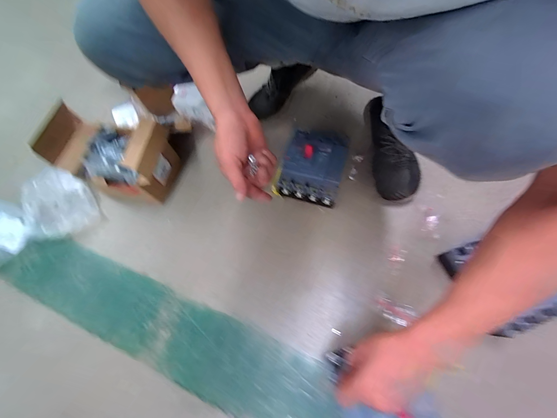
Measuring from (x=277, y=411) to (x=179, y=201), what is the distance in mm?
521

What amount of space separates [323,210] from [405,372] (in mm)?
360

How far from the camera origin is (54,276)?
22.59 inches

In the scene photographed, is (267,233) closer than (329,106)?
Yes

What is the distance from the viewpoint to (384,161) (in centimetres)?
59.1

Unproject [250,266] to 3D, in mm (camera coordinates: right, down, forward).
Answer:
(-67, 139, 576)

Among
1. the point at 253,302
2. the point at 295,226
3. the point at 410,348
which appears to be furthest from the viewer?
the point at 295,226

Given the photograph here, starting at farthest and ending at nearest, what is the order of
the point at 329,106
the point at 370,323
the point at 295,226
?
1. the point at 329,106
2. the point at 295,226
3. the point at 370,323

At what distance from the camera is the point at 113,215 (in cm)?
63.2

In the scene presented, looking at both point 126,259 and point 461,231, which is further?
point 126,259

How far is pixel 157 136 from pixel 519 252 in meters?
0.64

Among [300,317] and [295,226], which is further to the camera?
[295,226]

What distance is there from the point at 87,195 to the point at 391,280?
807 mm

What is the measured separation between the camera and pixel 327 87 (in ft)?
2.44

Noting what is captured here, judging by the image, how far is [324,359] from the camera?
1.543 ft

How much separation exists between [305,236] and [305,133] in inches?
10.08

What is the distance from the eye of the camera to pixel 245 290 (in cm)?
55.3

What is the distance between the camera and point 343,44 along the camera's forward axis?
39.7 cm

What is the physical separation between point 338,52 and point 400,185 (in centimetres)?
32.6

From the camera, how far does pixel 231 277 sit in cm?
56.1

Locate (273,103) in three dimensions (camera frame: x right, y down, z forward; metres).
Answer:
(-0.014, -0.292, 0.665)

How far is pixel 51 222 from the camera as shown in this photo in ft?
2.01

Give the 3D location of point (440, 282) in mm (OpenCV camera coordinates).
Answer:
(341, 153, 502)
